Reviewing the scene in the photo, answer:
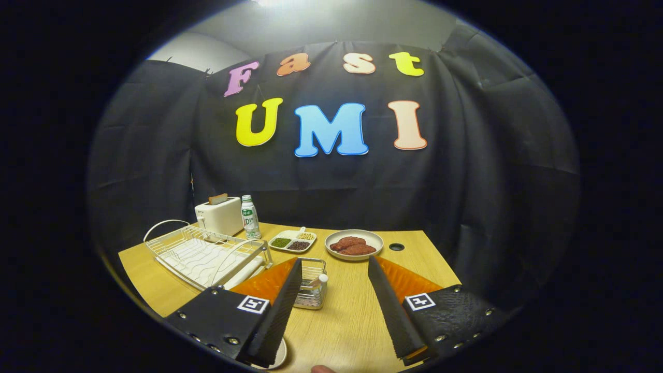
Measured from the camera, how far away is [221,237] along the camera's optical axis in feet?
1.483

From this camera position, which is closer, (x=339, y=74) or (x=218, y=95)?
(x=339, y=74)

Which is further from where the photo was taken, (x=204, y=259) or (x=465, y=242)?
(x=465, y=242)

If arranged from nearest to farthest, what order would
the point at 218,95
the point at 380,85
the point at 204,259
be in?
the point at 204,259, the point at 380,85, the point at 218,95

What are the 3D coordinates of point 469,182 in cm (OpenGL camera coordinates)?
(61.1, 5.7, -60.3)

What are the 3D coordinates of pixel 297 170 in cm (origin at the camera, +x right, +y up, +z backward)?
(-18.5, 12.7, -79.1)

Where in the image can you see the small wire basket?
(311, 290)

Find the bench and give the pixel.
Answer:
[357, 321]

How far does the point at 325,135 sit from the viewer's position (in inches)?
29.47

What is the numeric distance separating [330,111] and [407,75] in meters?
0.502

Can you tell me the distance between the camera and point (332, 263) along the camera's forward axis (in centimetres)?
45.9

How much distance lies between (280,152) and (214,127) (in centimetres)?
54.9

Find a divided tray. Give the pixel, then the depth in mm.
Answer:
[292, 240], 586 mm

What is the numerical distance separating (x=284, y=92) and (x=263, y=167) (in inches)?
18.84

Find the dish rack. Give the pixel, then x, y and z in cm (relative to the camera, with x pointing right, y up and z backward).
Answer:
(206, 254), at (-43.0, -23.4, -40.5)

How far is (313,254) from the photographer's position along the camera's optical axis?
0.517m

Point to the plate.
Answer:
(279,357)

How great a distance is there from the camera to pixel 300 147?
2.529 ft

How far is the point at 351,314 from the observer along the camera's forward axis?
254mm

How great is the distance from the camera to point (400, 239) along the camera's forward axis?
60.6cm

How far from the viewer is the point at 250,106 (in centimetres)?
75.4

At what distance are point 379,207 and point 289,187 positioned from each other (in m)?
0.447
